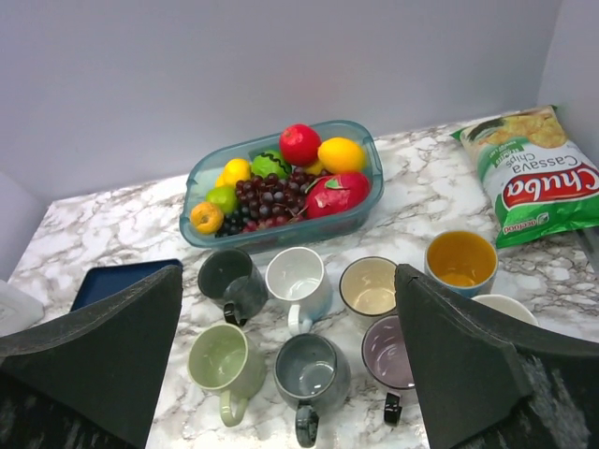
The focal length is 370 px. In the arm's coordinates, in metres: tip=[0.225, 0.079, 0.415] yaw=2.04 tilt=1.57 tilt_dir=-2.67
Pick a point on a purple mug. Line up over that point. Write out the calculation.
Purple mug: at (384, 346)
Going straight down, the gripper lands at: (382, 444)
Offset right in the picture ~ 0.021 m
Offset up in the picture ~ 0.112 m
Picture right, in the arm's axes = (cos(yaw), sin(yaw)) = (cos(2.04), sin(2.04)) = (-0.452, 0.892)
Picture up, in the arm's axes = (-sin(yaw), cos(yaw)) = (-0.892, -0.452)
Move = offset right * picture right + offset up * picture up = 0.021 * (-0.452, 0.892) + 0.112 * (-0.892, -0.452) = (-0.109, -0.032) m
New position = tip + move = (0.225, 0.079) + (-0.109, -0.032) = (0.116, 0.047) m
Distance to move = sqrt((-0.109)**2 + (-0.032)**2) = 0.114 m
Lined up already (within 0.02 m)? 0.114 >= 0.02, so no
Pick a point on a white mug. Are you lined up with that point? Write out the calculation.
White mug: at (298, 282)
Going straight down, the gripper lands at: (382, 444)
Offset right in the picture ~ -0.100 m
Offset up in the picture ~ 0.230 m
Picture right, in the arm's axes = (cos(yaw), sin(yaw)) = (cos(2.04), sin(2.04)) = (-0.452, 0.892)
Picture up, in the arm's axes = (-sin(yaw), cos(yaw)) = (-0.892, -0.452)
Move = offset right * picture right + offset up * picture up = -0.100 * (-0.452, 0.892) + 0.230 * (-0.892, -0.452) = (-0.160, -0.193) m
New position = tip + move = (0.225, 0.079) + (-0.160, -0.193) = (0.065, -0.114) m
Distance to move = sqrt((-0.160)**2 + (-0.193)**2) = 0.251 m
Lined up (within 0.02 m)? 0.251 >= 0.02, so no
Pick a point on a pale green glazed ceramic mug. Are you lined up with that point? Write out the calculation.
Pale green glazed ceramic mug: at (226, 364)
Going straight down, the gripper lands at: (382, 444)
Offset right in the picture ~ -0.211 m
Offset up in the picture ~ 0.110 m
Picture right, in the arm's axes = (cos(yaw), sin(yaw)) = (cos(2.04), sin(2.04)) = (-0.452, 0.892)
Picture up, in the arm's axes = (-sin(yaw), cos(yaw)) = (-0.892, -0.452)
Move = offset right * picture right + offset up * picture up = -0.211 * (-0.452, 0.892) + 0.110 * (-0.892, -0.452) = (-0.003, -0.238) m
New position = tip + move = (0.225, 0.079) + (-0.003, -0.238) = (0.222, -0.159) m
Distance to move = sqrt((-0.003)**2 + (-0.238)**2) = 0.238 m
Lined up (within 0.02 m)? 0.238 >= 0.02, so no
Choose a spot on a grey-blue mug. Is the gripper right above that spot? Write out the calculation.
Grey-blue mug: at (313, 374)
Going straight down, the gripper lands at: (382, 444)
Offset right in the picture ~ -0.084 m
Offset up in the picture ~ 0.091 m
Picture right, in the arm's axes = (cos(yaw), sin(yaw)) = (cos(2.04), sin(2.04)) = (-0.452, 0.892)
Picture up, in the arm's axes = (-sin(yaw), cos(yaw)) = (-0.892, -0.452)
Move = offset right * picture right + offset up * picture up = -0.084 * (-0.452, 0.892) + 0.091 * (-0.892, -0.452) = (-0.043, -0.116) m
New position = tip + move = (0.225, 0.079) + (-0.043, -0.116) = (0.182, -0.037) m
Distance to move = sqrt((-0.043)**2 + (-0.116)**2) = 0.124 m
Lined up (within 0.02 m)? 0.124 >= 0.02, so no
